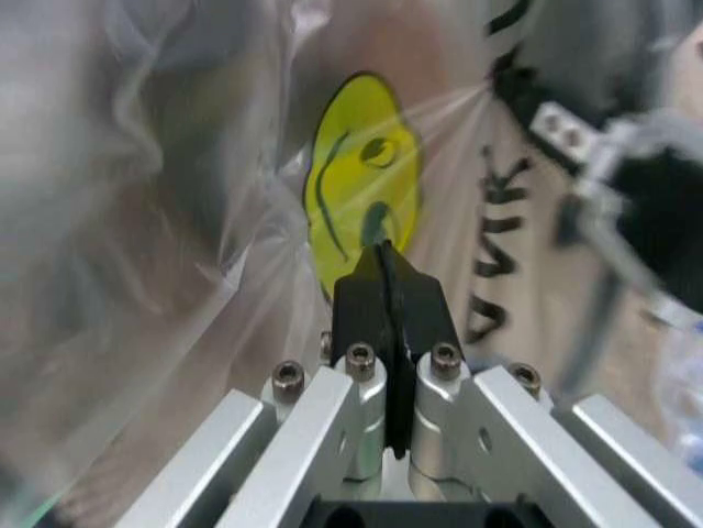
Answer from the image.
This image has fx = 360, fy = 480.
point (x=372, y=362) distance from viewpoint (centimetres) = 8.8
